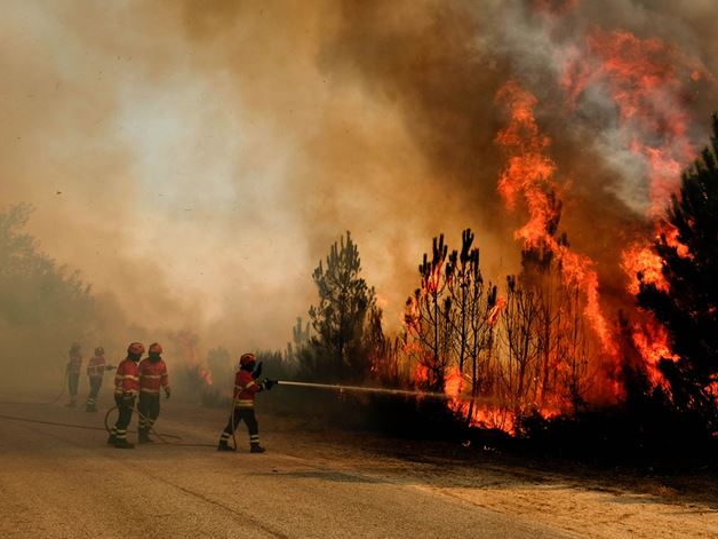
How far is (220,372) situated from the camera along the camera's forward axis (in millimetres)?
41528

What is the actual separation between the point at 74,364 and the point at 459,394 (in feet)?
49.5

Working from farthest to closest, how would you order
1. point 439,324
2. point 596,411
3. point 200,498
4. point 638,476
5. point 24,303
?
point 24,303, point 439,324, point 596,411, point 638,476, point 200,498

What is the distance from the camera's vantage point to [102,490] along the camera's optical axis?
8.22 meters

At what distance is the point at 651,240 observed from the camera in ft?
57.1

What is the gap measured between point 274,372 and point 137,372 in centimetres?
1692

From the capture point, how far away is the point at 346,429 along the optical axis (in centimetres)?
1815

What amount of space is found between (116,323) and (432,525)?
53292 millimetres

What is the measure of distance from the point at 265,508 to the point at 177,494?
1400 mm

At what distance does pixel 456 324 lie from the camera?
18536 mm

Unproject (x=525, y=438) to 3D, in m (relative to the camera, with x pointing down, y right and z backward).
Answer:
(3.98, 3.92, -14.23)

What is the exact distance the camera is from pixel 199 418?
2035 centimetres

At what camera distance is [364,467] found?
1129 centimetres

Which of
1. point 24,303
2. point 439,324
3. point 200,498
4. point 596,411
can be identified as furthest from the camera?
point 24,303

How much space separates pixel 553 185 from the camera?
21.2 meters

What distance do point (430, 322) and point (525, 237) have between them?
425 cm

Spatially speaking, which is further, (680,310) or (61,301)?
(61,301)

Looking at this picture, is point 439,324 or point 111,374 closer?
point 439,324

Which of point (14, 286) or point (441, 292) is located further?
point (14, 286)

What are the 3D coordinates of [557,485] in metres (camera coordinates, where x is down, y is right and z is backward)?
(3.67, 3.37, -10.26)

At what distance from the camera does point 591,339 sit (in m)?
18.3

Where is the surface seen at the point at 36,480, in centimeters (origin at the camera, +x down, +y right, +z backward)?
(295, -452, -877)

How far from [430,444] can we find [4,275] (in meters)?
45.1
